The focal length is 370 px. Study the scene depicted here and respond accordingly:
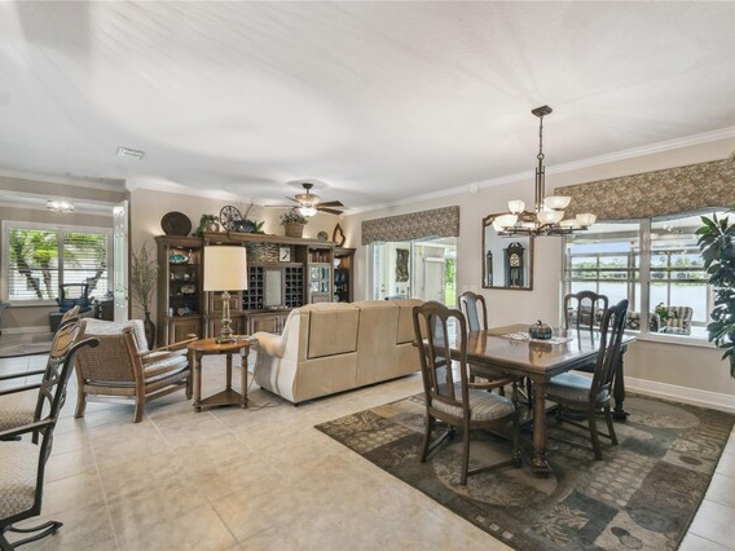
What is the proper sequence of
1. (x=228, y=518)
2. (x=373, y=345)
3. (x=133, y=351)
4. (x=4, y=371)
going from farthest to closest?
(x=4, y=371)
(x=373, y=345)
(x=133, y=351)
(x=228, y=518)

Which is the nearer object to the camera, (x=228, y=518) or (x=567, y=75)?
(x=228, y=518)

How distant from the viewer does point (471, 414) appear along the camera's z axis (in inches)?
90.2

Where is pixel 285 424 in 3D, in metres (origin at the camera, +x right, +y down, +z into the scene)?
(-0.68, 1.26, 3.17)

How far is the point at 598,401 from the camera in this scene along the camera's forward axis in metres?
2.52

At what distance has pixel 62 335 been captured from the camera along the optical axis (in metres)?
2.14

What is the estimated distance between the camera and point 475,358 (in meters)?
2.55

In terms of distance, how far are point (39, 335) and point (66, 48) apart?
720cm

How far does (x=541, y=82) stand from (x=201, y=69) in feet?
7.94

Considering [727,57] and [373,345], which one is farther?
[373,345]

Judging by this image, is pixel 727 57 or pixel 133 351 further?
pixel 133 351

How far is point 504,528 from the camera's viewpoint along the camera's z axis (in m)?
1.84

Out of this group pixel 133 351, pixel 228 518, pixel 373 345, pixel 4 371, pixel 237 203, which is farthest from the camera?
pixel 237 203

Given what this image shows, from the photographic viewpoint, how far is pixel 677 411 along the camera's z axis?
3.32 m

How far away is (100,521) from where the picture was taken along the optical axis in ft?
6.49

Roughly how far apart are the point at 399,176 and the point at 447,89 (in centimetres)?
251

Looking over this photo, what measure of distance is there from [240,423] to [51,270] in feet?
24.8

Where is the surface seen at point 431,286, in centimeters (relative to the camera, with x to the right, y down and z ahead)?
(130, 22, 740)

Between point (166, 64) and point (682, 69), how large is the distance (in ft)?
11.5

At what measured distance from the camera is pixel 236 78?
2744 mm

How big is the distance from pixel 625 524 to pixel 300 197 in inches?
185

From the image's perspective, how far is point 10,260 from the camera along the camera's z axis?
25.4ft

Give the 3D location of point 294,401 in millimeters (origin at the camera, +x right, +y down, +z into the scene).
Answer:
(-675, 1184, 3525)
